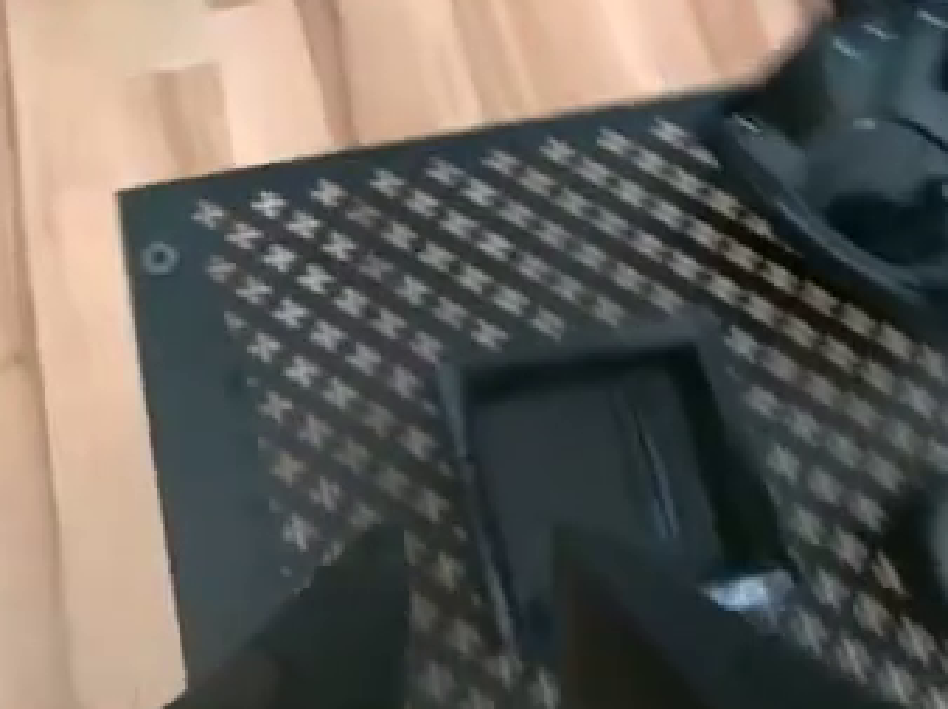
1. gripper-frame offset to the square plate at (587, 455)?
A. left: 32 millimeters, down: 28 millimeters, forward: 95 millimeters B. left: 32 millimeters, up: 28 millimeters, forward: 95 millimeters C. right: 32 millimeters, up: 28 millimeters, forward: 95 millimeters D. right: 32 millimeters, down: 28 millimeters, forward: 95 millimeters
D. right: 32 millimeters, down: 28 millimeters, forward: 95 millimeters
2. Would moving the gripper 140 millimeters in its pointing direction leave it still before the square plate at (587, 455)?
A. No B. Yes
A. No
